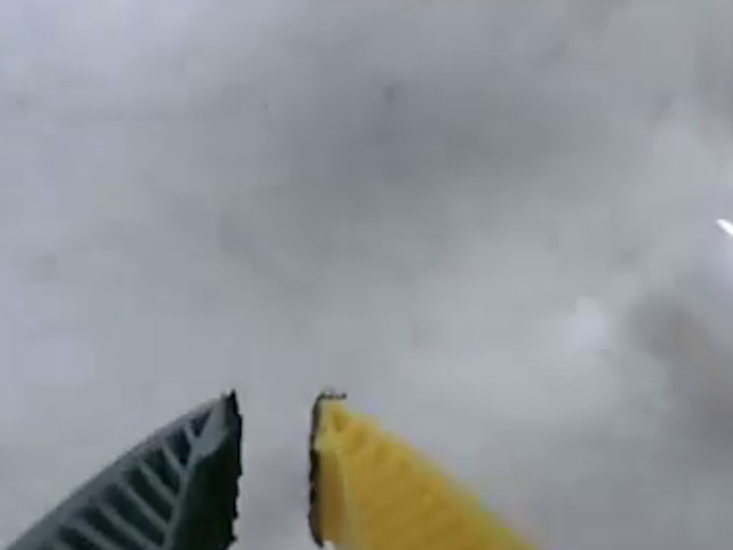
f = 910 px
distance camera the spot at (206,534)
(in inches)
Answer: Approximately 4.3 in
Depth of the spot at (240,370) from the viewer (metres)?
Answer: Approximately 0.186 m
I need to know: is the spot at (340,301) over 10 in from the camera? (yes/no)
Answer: No
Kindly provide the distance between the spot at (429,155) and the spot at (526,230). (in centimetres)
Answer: Approximately 2.6 cm
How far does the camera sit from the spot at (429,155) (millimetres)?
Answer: Approximately 192 mm
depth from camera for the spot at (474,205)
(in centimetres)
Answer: Approximately 18.7 cm
